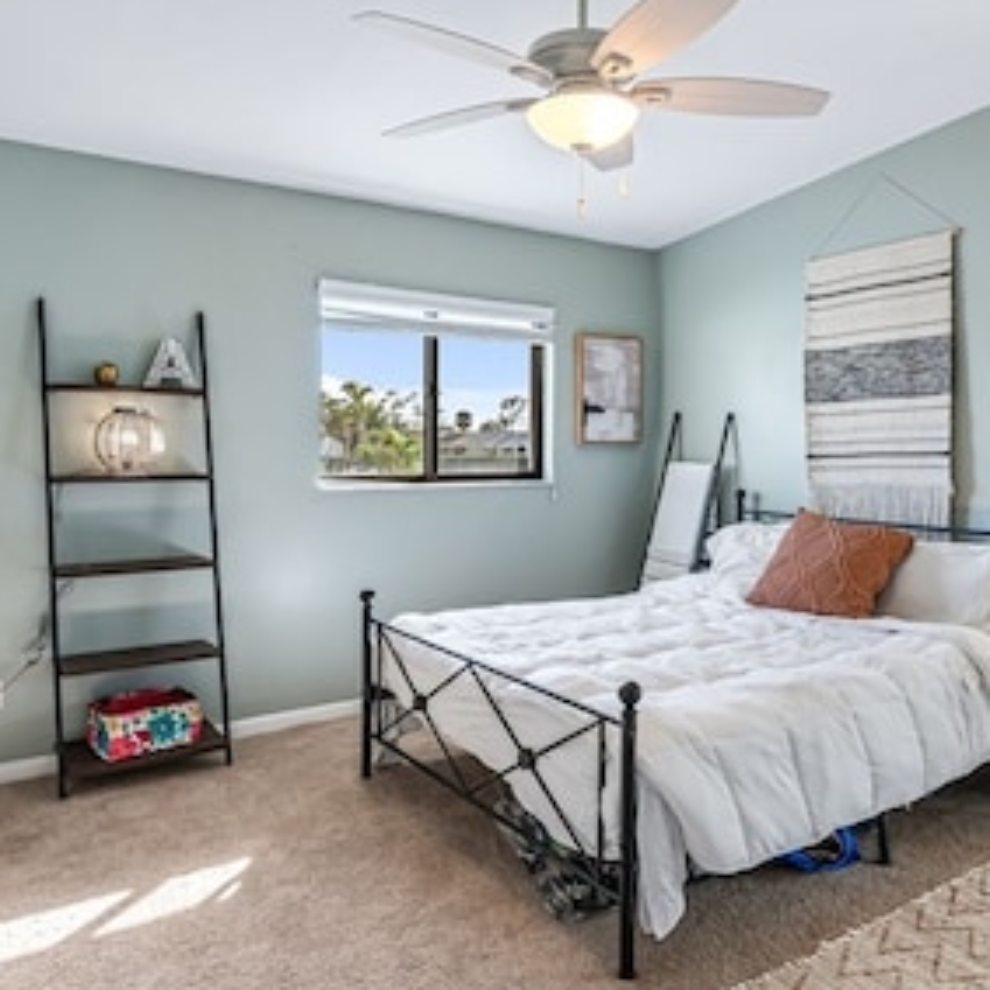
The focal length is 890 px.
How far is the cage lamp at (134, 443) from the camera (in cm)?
372.5
